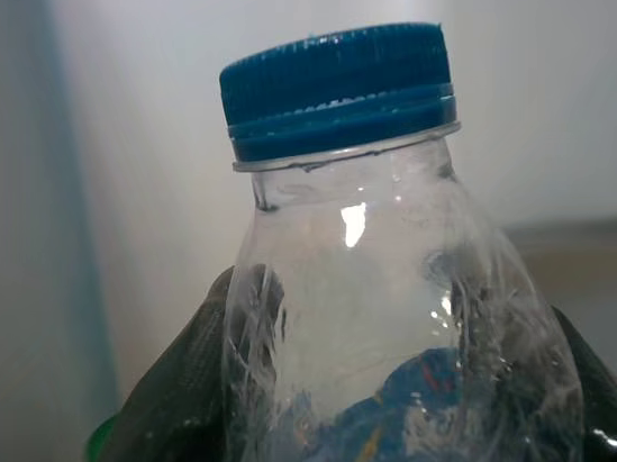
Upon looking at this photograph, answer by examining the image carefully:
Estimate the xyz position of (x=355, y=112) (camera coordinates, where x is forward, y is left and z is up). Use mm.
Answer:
(61, -6, 16)

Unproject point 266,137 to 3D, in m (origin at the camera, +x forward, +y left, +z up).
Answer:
(0.064, 0.006, 0.013)

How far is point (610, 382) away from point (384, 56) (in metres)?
0.056

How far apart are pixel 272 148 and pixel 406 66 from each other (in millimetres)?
21

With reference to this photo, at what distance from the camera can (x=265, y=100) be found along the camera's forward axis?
63mm

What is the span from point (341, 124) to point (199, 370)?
0.039 m

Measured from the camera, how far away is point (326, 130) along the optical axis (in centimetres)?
6.2

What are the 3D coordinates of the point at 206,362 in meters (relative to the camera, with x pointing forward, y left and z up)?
(0.066, 0.015, -0.019)

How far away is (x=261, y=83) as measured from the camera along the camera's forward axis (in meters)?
0.062

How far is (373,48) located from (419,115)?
1.1cm

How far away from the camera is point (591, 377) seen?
0.063m

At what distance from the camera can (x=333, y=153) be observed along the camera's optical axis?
6.4cm

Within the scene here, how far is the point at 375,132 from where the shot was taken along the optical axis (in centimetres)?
6.2

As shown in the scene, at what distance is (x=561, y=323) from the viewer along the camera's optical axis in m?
0.069

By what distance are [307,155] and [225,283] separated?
28 millimetres

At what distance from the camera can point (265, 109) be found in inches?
2.49

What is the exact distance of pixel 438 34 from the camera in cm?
6.4
